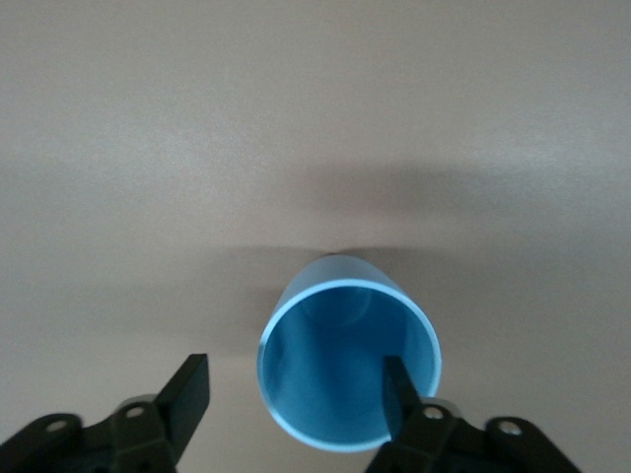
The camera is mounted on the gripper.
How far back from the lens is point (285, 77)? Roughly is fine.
Its depth is about 23 cm.
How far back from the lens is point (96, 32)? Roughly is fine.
Its depth is about 22 cm.
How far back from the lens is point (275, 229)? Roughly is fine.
Its depth is about 24 cm.
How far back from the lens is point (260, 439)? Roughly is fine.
Its depth is about 27 cm.
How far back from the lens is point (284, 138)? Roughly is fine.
Its depth is about 23 cm.
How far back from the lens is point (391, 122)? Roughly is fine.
Its depth is about 23 cm.
